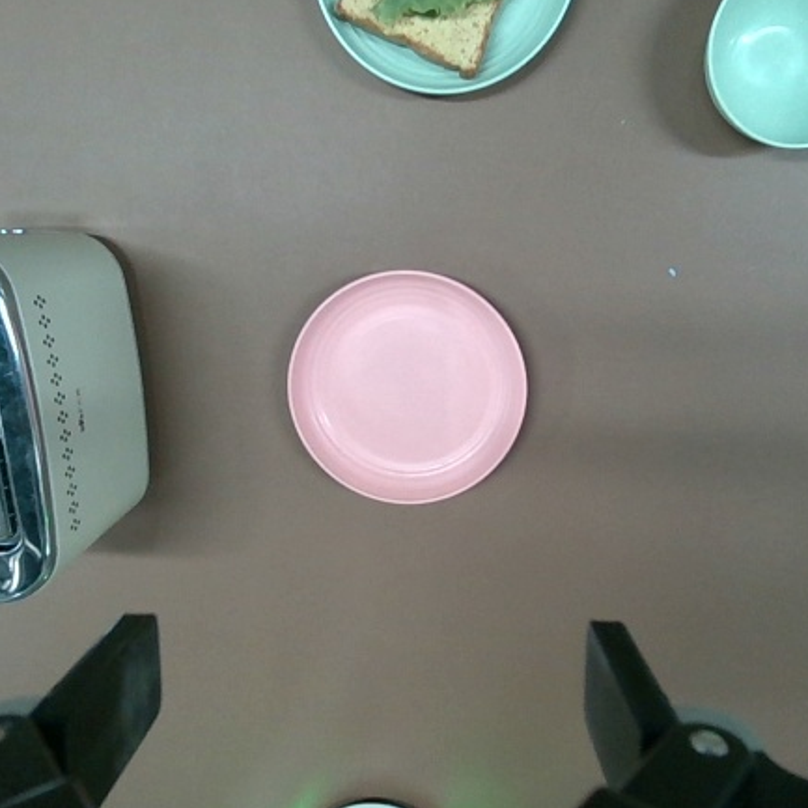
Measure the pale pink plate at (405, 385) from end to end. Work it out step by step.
Actual size: about 20.1 cm
Opposite edges: (288, 388), (527, 388)
Apparent size = 527 - 288 = 239 px
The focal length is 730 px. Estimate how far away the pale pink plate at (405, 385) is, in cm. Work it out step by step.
Distance = focal length * actual size / apparent size = 730 * 20.1 / 239 = 61.4 cm
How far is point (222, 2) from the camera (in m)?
0.56
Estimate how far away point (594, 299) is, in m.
0.60
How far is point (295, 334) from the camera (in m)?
0.62
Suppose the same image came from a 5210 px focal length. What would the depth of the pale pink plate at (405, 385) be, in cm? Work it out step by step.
Distance = focal length * actual size / apparent size = 5210 * 20.1 / 239 = 438.2 cm
